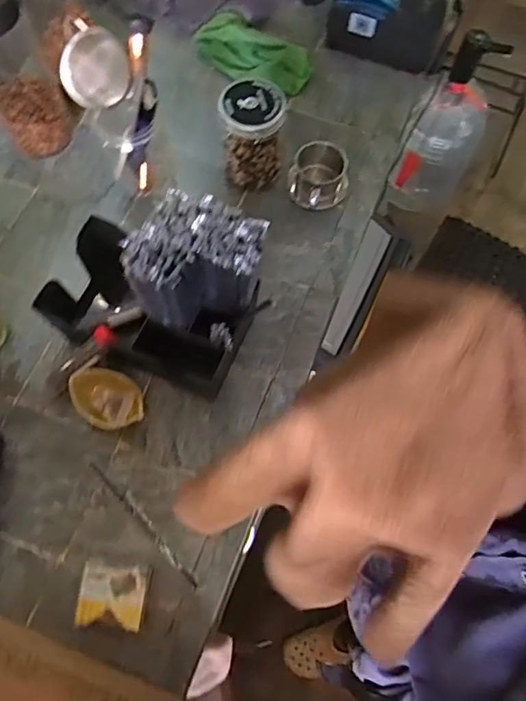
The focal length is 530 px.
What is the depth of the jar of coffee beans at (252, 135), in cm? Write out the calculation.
Edge pixels: (255, 79), (243, 190)
Actual span ≈ 15.6 cm
Span in the image = √((255 - 243)² + (190 - 79)²) = 112 px
Depth = focal length × actual span / span in the image = 530 × 15.6 / 112 = 73.8 cm
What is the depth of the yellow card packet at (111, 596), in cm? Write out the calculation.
Edge pixels: (78, 592), (145, 601)
Actual span ≈ 7.5 cm
Span in the image = √((145 - 78)² + (601 - 592)²) = 68 px
Depth = focal length × actual span / span in the image = 530 × 7.5 / 68 = 58.5 cm
